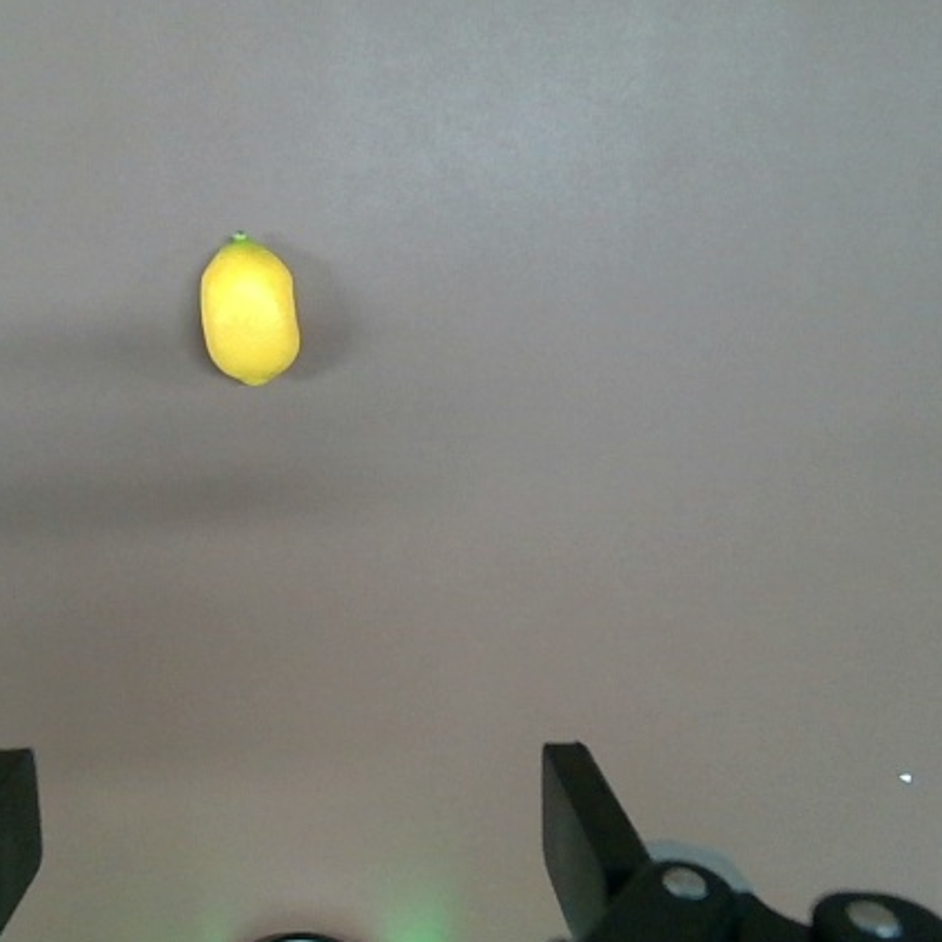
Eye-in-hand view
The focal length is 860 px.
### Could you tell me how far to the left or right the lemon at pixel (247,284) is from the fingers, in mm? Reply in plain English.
The side-to-side move that centers the gripper on the lemon at pixel (247,284) is 45 mm to the left.

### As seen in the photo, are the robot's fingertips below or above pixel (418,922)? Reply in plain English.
The robot's fingertips appear above pixel (418,922) in the photo.

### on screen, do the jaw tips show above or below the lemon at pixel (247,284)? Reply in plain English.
In the image, the jaw tips are below the lemon at pixel (247,284).

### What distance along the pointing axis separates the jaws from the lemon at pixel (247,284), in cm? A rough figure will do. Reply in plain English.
Measured along the approach axis, the fingertips are short of the lemon at pixel (247,284) by 35 cm.

